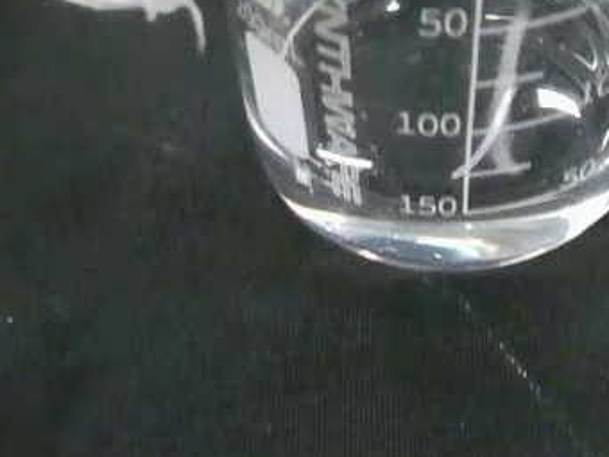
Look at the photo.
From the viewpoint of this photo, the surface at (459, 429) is 0.15 m away.
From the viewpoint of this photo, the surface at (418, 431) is 0.15 m away.
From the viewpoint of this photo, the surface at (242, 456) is 0.15 m away.
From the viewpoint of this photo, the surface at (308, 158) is 0.15 m away.
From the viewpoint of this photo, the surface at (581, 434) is 0.15 m away.
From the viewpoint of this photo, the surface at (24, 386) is 0.16 m away.
